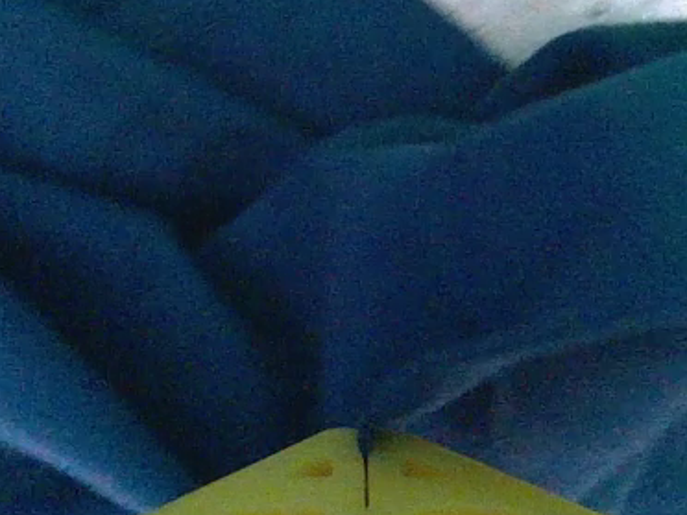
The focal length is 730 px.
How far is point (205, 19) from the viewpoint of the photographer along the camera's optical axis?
0.168 metres

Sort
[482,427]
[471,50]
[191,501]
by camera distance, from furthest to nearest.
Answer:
1. [471,50]
2. [482,427]
3. [191,501]

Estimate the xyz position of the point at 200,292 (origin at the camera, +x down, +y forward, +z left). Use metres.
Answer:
(0.008, 0.169, 0.033)

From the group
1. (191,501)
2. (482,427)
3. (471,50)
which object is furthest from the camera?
(471,50)

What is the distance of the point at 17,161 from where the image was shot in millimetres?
178

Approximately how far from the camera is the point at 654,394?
130mm

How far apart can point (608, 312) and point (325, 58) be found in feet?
0.288

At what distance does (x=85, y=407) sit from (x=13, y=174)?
6.3 cm

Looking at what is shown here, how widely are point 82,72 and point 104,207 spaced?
3.3 cm

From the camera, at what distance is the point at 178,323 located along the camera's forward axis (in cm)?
16.8

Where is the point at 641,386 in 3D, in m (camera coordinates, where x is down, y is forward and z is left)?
(0.023, 0.129, -0.053)

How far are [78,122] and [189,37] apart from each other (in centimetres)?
3.4

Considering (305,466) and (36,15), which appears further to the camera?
(36,15)

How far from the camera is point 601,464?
136 millimetres

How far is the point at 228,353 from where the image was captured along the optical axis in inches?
6.52

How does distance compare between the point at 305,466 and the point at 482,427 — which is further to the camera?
the point at 482,427

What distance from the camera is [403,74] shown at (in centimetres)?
16.3

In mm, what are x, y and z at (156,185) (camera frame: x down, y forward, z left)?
(-18, 178, 46)

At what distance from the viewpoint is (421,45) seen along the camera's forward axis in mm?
160

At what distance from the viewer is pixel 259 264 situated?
0.551ft

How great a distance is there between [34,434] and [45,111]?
7.7cm

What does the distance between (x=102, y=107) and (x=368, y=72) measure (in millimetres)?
65

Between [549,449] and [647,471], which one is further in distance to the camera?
[647,471]
